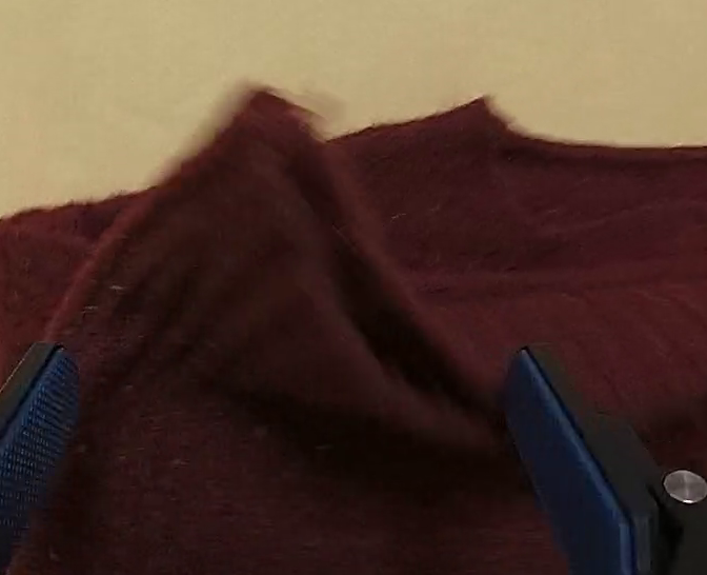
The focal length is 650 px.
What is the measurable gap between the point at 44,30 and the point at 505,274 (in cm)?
21.5

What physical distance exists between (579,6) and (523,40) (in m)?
0.04

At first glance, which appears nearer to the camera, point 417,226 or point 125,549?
point 125,549

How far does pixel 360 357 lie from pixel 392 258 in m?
0.04

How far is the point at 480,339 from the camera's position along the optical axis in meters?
0.21

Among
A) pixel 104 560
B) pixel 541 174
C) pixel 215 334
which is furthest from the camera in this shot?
pixel 541 174

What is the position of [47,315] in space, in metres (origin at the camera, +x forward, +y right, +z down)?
(0.188, -0.095, 0.011)

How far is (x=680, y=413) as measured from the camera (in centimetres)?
20.3

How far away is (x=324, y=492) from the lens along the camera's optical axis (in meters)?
0.18

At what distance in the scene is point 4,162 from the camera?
222mm

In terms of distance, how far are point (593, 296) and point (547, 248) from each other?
0.03m

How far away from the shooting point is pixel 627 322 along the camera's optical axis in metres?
0.22

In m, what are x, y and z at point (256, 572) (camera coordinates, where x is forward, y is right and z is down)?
(0.168, -0.025, 0.081)

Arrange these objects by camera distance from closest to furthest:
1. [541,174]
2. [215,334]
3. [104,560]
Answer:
[104,560]
[215,334]
[541,174]

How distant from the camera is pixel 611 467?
83 millimetres

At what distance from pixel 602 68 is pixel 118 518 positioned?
0.26m

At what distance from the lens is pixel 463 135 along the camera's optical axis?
23.4 centimetres

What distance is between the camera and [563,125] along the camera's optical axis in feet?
0.83

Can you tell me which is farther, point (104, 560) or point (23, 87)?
point (23, 87)

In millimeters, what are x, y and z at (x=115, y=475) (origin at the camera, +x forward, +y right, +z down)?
(174, -67, 56)

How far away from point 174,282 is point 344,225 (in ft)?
0.19

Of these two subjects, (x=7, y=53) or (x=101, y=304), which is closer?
(x=101, y=304)

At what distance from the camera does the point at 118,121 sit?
23.2 centimetres
